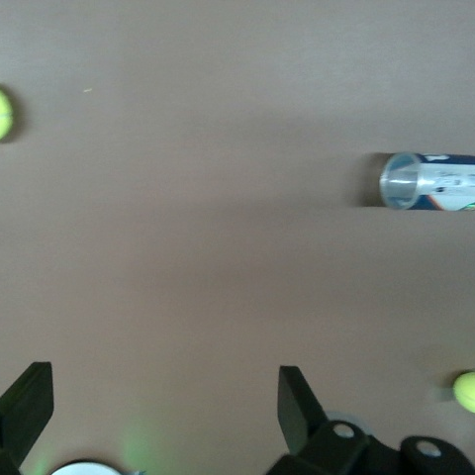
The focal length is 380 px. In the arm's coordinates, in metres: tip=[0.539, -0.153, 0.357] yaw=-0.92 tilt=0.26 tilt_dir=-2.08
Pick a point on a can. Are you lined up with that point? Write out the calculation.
Can: pixel (417, 180)
Going straight down, the gripper lands at: (152, 201)
Error right in the picture ~ 0.327 m
Error up in the picture ~ 0.026 m
Picture right, in the arm's axes = (cos(yaw), sin(yaw)) = (cos(-0.92), sin(-0.92)) = (0.606, -0.796)
Picture up, in the arm's axes = (-sin(yaw), cos(yaw)) = (0.796, 0.606)
Move = error right * picture right + error up * picture up = 0.327 * (0.606, -0.796) + 0.026 * (0.796, 0.606) = (0.219, -0.245) m
Target = tip + move = (0.539, -0.153) + (0.219, -0.245) = (0.758, -0.398) m
Distance to move = sqrt(0.219**2 + (-0.245)**2) = 0.329 m
Lined up (within 0.02 m)? 0.329 >= 0.02, so no
